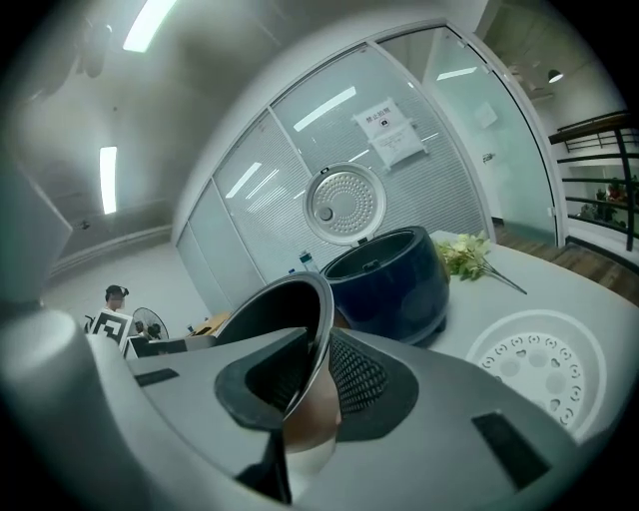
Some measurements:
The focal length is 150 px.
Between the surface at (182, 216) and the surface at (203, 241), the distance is 2.6 feet.
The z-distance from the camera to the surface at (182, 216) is 6.9 feet.
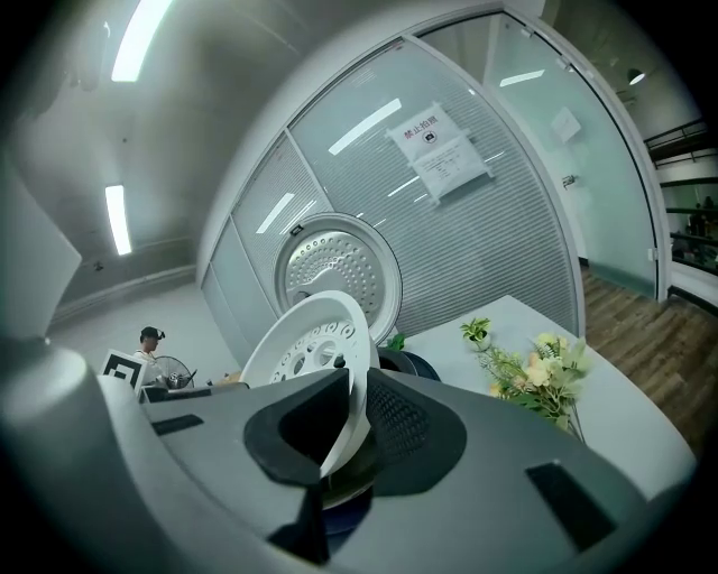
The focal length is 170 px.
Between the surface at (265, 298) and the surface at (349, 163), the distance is 4.7 feet.
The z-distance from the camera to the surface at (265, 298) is 5.3 feet.
